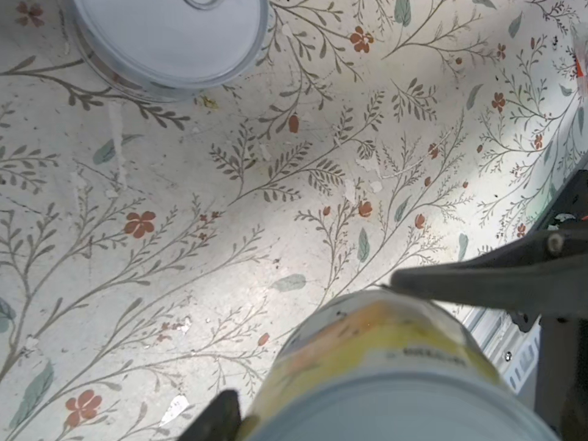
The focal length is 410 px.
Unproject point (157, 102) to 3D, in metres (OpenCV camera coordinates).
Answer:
(-0.069, -0.060, 0.238)

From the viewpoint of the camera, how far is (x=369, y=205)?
306 millimetres

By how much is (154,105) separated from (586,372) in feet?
0.76

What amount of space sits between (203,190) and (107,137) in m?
0.05

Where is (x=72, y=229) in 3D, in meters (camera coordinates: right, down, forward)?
(-0.102, 0.002, 0.234)

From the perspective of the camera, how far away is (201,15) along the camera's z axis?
0.19m

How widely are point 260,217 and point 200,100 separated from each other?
0.242 feet

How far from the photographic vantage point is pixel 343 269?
0.30 meters

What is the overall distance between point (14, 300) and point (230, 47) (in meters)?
0.15

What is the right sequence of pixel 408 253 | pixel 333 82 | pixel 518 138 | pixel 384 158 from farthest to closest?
1. pixel 518 138
2. pixel 408 253
3. pixel 384 158
4. pixel 333 82

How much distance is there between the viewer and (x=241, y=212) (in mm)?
267

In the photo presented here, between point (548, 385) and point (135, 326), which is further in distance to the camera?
point (135, 326)

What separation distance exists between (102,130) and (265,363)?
15.8 cm

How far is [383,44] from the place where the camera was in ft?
0.96

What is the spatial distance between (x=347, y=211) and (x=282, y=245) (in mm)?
53

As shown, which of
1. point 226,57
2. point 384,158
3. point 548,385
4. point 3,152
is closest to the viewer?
point 548,385

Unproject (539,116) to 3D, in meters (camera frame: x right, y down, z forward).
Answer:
(0.260, -0.103, 0.385)

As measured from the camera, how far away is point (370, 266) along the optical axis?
0.31m

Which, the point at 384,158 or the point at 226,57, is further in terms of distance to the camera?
the point at 384,158

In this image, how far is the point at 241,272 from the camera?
27.3 cm

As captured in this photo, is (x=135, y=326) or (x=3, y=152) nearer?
(x=3, y=152)

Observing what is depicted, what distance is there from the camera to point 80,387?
24.6 centimetres

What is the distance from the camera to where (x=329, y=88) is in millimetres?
281
